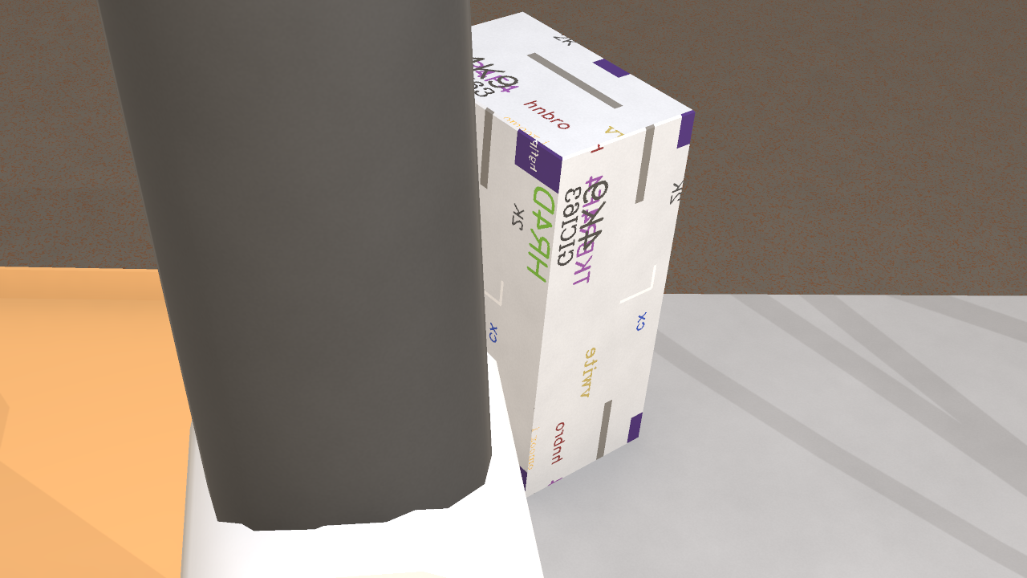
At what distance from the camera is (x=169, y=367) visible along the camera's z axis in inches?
24.15

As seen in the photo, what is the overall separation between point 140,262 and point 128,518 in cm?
162.5

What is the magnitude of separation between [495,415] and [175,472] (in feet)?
0.806

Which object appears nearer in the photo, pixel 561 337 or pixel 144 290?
pixel 561 337

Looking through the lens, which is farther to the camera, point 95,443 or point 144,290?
point 144,290

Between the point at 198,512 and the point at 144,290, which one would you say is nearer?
the point at 198,512

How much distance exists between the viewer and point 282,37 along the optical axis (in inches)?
8.93

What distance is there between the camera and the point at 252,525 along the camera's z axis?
0.998 feet

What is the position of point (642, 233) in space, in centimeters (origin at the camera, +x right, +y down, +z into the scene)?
(5.0, -2.2, 52.2)

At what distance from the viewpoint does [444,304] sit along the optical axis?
0.278 m

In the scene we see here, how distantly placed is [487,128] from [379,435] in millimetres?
232

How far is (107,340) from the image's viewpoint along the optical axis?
2.051 ft

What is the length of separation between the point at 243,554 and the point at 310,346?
0.062m

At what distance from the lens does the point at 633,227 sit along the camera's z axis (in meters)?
0.517

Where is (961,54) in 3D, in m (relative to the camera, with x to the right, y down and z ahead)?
(0.993, -0.520, 2.957)

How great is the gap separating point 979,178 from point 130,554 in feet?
7.419

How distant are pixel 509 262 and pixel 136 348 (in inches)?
8.22

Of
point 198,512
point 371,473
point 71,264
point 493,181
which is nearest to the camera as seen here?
point 371,473

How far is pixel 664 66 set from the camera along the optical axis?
279.7 cm

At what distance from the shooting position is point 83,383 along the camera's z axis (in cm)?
60.0

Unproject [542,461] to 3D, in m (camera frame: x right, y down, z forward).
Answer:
(0.012, 0.073, 0.560)

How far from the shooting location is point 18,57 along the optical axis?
2.613 metres

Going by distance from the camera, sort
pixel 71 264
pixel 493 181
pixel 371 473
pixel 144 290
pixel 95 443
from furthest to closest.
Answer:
pixel 71 264 → pixel 144 290 → pixel 95 443 → pixel 493 181 → pixel 371 473
